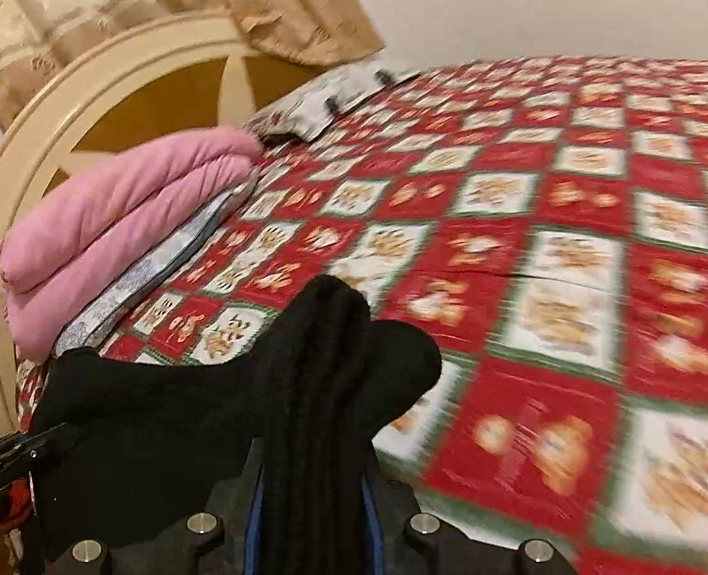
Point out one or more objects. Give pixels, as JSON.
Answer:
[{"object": "pants", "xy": [180, 419]}]

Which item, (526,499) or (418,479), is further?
(418,479)

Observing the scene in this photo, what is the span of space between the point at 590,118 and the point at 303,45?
3.666 ft

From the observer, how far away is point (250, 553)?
5.9cm

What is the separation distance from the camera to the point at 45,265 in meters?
0.444

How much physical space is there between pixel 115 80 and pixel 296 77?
2.115 ft

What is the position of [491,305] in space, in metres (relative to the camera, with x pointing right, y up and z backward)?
(0.099, -0.010, -0.266)

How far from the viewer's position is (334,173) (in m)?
0.603

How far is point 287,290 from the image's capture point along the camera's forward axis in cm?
38.7

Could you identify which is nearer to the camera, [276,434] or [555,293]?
[276,434]

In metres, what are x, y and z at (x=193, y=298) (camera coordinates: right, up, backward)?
(-0.207, -0.011, -0.467)

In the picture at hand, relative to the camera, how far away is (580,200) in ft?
1.048

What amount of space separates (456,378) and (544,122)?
46.7 centimetres

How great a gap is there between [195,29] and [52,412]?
1.184 metres

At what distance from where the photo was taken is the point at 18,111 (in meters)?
0.619

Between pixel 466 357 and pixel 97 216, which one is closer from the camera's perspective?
pixel 466 357

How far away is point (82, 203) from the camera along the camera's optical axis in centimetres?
48.8

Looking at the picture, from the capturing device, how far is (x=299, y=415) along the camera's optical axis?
0.093m
